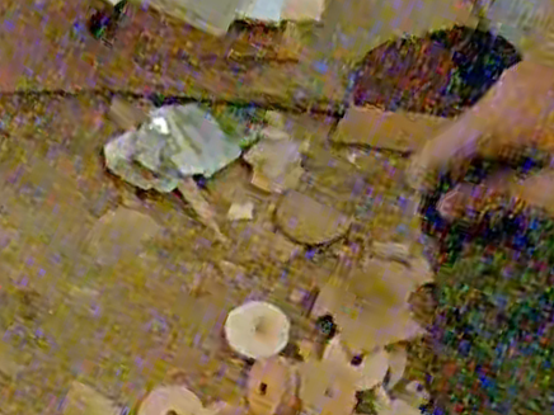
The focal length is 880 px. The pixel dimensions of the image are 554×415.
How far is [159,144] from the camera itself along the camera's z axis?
0.80m

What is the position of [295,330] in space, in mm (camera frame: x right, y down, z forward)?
(15, 99, 704)

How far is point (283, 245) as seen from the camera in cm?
74.4

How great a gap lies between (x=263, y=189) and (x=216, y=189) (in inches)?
1.63

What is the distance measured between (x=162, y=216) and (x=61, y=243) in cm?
9.0

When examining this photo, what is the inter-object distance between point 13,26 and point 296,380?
470 millimetres

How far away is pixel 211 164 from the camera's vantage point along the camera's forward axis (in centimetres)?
79.4

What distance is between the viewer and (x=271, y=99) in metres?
0.82

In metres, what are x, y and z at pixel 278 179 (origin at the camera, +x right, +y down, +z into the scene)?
(0.001, -0.024, 0.782)

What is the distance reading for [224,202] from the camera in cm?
77.2

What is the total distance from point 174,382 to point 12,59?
38.2 cm

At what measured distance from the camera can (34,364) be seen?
68.7 centimetres

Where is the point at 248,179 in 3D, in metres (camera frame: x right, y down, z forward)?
(-0.026, -0.024, 0.793)

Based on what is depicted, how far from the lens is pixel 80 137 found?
0.81m

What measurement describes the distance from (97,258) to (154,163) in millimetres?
101

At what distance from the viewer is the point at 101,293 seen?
730 mm

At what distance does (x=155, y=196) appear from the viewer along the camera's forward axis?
77.2 cm
